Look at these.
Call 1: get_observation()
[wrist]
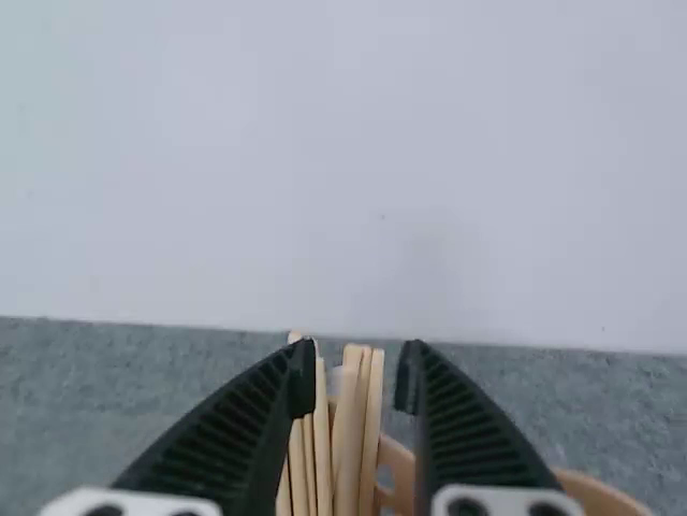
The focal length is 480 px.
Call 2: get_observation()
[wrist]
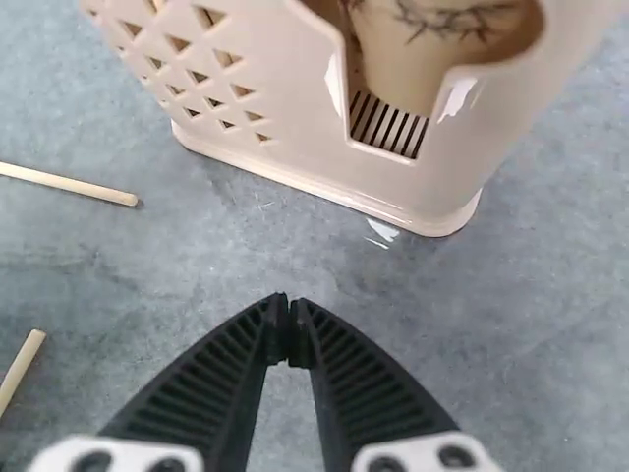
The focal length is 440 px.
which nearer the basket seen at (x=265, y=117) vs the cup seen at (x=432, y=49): The cup.
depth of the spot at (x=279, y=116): 5.8 in.
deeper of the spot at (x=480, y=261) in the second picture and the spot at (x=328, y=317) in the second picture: The spot at (x=480, y=261) in the second picture.
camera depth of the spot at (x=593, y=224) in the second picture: 7.5 in.
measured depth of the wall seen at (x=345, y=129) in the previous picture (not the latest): 13.4 in.
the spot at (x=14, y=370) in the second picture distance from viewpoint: 7.4 in.
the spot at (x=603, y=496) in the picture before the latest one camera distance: 5.6 in.
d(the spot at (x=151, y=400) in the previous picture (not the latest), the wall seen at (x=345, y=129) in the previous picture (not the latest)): 9.9 in.
